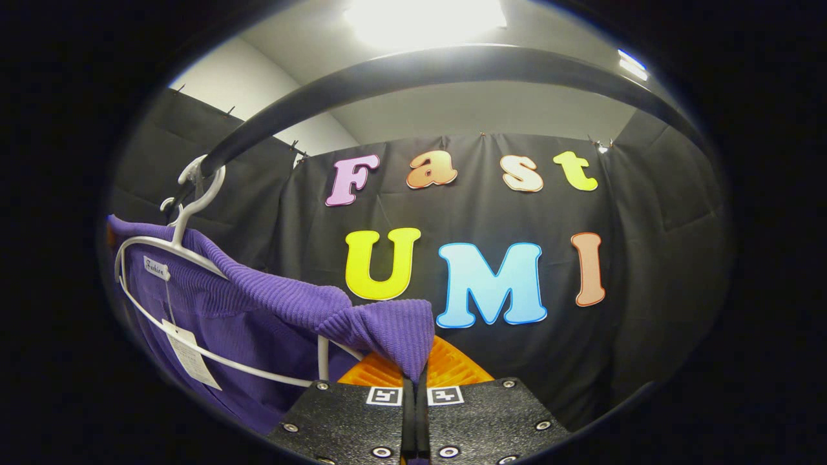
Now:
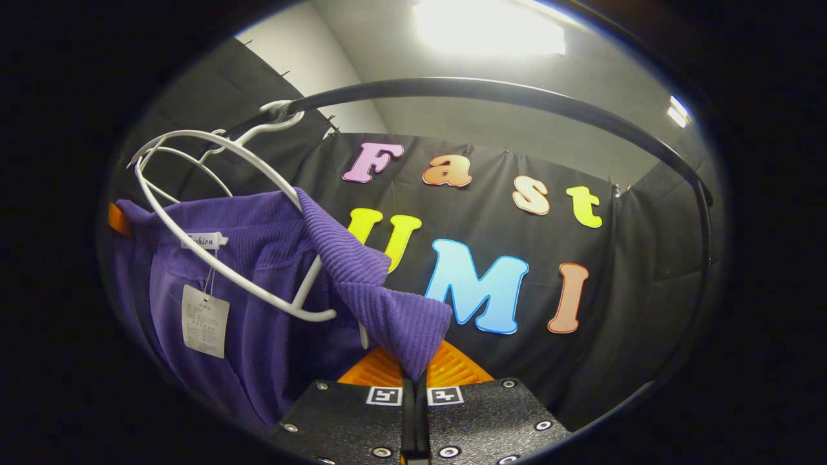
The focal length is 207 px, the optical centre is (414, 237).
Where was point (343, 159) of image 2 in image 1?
[320, 185]
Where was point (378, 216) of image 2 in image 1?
[375, 235]
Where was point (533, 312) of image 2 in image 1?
[558, 293]
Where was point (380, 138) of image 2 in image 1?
[351, 153]
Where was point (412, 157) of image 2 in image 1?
[390, 165]
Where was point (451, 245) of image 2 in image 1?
[457, 248]
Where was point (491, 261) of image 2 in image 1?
[502, 253]
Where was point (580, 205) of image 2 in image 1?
[571, 170]
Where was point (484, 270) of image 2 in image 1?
[497, 264]
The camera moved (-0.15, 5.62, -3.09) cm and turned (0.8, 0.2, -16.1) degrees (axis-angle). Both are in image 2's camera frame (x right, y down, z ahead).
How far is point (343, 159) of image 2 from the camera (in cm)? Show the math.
Same point in image 1: (320, 185)
Lens distortion: too large to triangulate
Depth by eye ≈ 106.4 cm
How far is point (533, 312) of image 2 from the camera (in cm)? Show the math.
Same point in image 1: (558, 293)
Lens distortion: too large to triangulate
Depth by eye ≈ 58.8 cm
